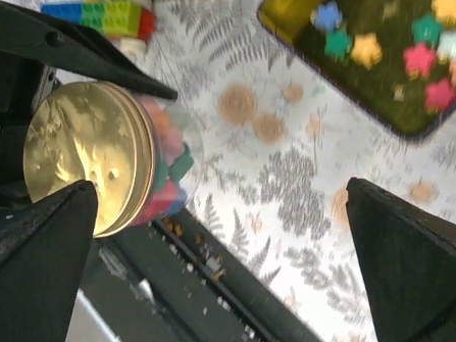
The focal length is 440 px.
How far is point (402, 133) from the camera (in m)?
0.355
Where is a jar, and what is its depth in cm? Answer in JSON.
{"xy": [90, 156], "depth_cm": 22.4}
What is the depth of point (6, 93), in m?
0.250
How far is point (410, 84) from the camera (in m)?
0.359
